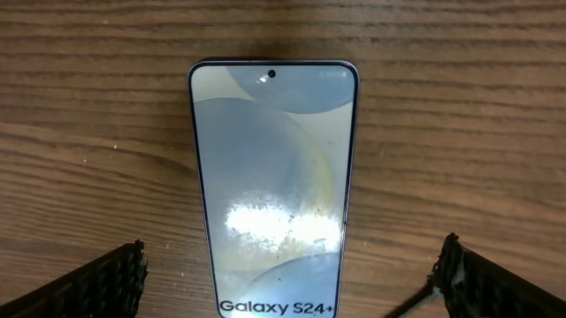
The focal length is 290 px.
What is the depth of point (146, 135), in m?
0.144
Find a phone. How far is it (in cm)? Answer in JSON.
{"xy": [274, 106], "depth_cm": 12.7}
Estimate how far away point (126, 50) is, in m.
0.129
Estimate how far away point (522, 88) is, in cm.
13.2
